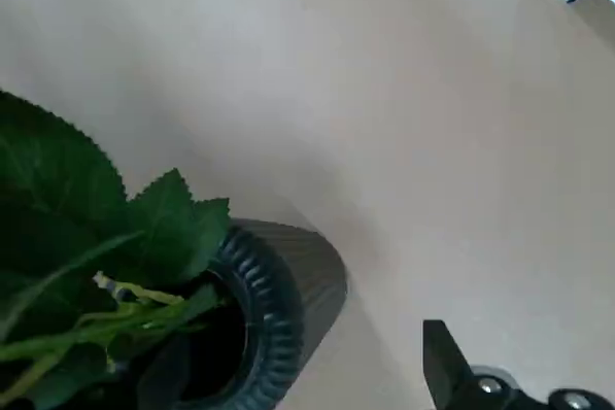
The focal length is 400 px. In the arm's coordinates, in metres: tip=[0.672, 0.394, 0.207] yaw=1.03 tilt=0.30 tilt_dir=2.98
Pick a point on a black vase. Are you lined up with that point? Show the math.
Black vase: pixel (282, 272)
Going straight down, the gripper lands at: (346, 284)
Error right in the image: about -0.017 m
Error up in the image: about 0.018 m
Image right, in the arm's axes = (cos(yaw), sin(yaw)) = (cos(1.03), sin(1.03)) = (0.515, 0.857)
Image up, in the arm's axes = (-sin(yaw), cos(yaw)) = (-0.857, 0.515)
Move = error right * image right + error up * image up = -0.017 * (0.515, 0.857) + 0.018 * (-0.857, 0.515) = (-0.024, -0.005) m
New position = tip + move = (0.672, 0.394) + (-0.024, -0.005) = (0.648, 0.389) m
Distance to move = sqrt((-0.024)^2 + (-0.005)^2) = 0.025 m
Lined up (within 0.02 m)? 0.025 >= 0.02, so no
